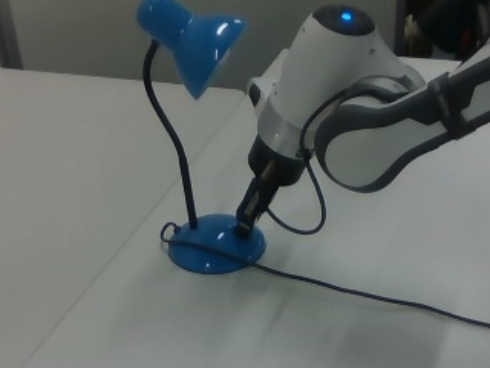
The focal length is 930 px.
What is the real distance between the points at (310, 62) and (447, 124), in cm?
18.4
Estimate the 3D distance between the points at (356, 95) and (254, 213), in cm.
22.9
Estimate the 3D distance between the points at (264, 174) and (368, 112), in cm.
21.8
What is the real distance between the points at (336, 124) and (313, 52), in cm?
9.8
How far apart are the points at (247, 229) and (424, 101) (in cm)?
38.7
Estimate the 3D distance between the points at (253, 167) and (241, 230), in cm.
12.6
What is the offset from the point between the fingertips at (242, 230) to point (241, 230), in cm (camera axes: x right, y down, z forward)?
-0.2, 0.1, -1.6
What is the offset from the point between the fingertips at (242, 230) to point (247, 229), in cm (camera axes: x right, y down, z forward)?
0.6, 0.0, -2.5
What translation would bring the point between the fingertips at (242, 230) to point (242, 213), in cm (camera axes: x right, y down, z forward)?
-0.2, -1.4, -9.9
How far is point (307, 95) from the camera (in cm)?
107.6
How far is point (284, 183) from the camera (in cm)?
118.8
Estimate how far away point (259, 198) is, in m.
1.206
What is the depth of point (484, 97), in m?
0.932
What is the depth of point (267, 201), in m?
1.233
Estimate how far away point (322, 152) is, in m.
1.027
